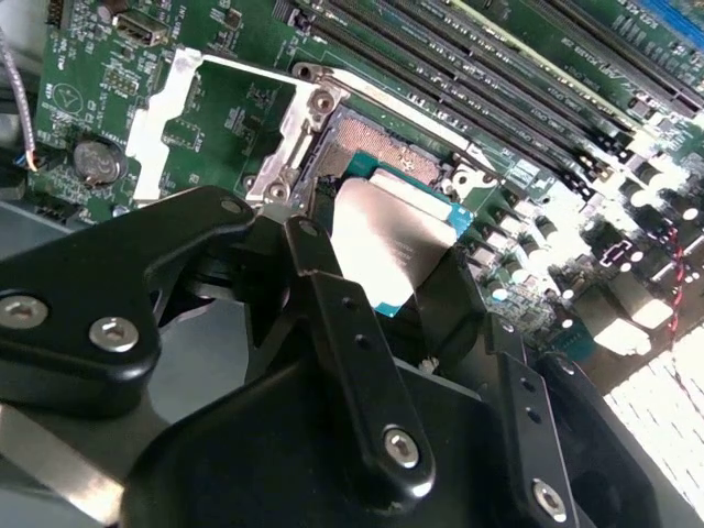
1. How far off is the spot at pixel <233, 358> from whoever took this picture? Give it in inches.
Estimated at 8.2 inches.
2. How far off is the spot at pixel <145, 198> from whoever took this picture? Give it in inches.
Estimated at 6.2 inches.
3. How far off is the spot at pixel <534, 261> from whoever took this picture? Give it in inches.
Estimated at 8.7 inches.
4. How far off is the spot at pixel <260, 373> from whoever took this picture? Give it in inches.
Estimated at 3.9 inches.
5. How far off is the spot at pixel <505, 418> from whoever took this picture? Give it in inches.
Estimated at 3.3 inches.
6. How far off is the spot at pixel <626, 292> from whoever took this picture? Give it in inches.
Estimated at 8.7 inches.
